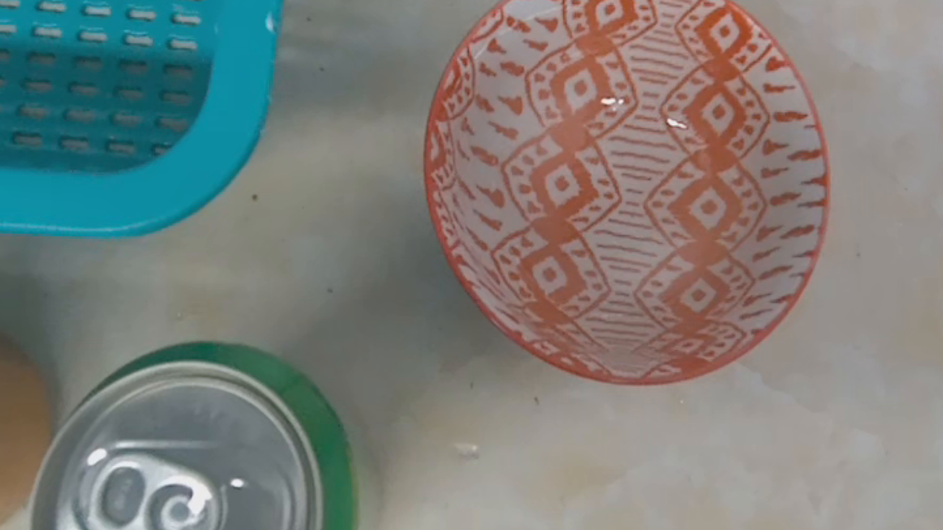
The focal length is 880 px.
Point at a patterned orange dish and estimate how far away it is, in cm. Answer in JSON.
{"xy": [621, 127], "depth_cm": 29.3}
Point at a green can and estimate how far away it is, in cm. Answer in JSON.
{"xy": [195, 492], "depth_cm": 16.7}
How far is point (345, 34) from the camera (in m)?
0.31
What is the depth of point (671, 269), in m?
0.28
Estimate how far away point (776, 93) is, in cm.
26.2
